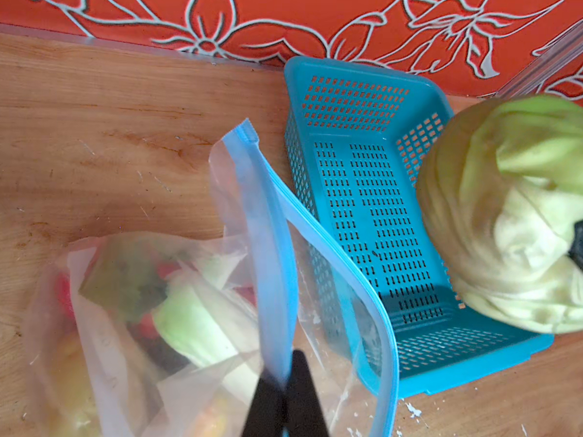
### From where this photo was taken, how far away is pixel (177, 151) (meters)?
It's 0.400m away.

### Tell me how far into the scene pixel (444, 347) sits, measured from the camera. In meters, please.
Looks like 0.366m.

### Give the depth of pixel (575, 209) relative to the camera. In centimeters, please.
The camera is 12.6cm from pixel (575, 209).

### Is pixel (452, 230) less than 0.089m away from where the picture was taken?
No

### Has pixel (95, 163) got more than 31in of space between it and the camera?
No

